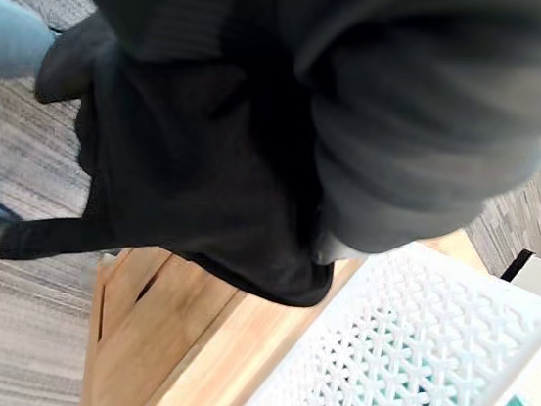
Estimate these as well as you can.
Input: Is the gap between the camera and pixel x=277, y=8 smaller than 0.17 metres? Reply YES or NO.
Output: YES
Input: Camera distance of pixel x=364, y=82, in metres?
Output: 0.065 metres
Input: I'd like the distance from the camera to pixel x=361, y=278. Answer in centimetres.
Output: 27.1 centimetres
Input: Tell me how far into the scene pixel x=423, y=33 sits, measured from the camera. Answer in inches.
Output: 2.1 inches
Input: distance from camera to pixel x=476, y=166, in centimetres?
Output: 6.8 centimetres
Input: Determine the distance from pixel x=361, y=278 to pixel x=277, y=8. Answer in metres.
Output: 0.247 metres
